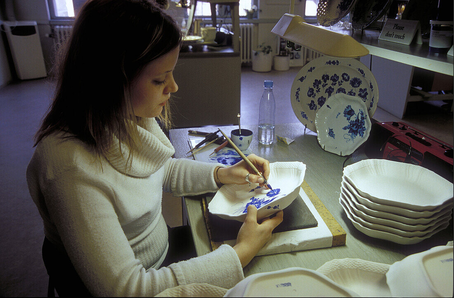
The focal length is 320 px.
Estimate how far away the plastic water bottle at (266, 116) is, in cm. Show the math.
Edge pixels: (268, 80), (265, 144)
Physical size ≈ 28.5 cm
Apparent size = sqrt((268 - 265)^2 + (144 - 80)^2) = 64 px
Distance = focal length * physical size / apparent size = 320 * 28.5 / 64 = 142.5 cm
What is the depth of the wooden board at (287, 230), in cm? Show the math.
Edge pixels: (206, 230), (332, 215)
Physical size ≈ 32.7 cm
Apparent size = sqrt((332 - 206)^2 + (230 - 215)^2) = 127 px
Distance = focal length * physical size / apparent size = 320 * 32.7 / 127 = 82.4 cm
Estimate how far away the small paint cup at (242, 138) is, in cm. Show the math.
Edge pixels: (230, 138), (252, 138)
Physical size ≈ 8.7 cm
Apparent size = 252 - 230 = 22 px
Distance = focal length * physical size / apparent size = 320 * 8.7 / 22 = 126.5 cm
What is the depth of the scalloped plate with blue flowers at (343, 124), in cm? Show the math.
Edge pixels: (342, 93), (342, 156)
Physical size ≈ 24.0 cm
Apparent size = 156 - 93 = 63 px
Distance = focal length * physical size / apparent size = 320 * 24.0 / 63 = 121.9 cm
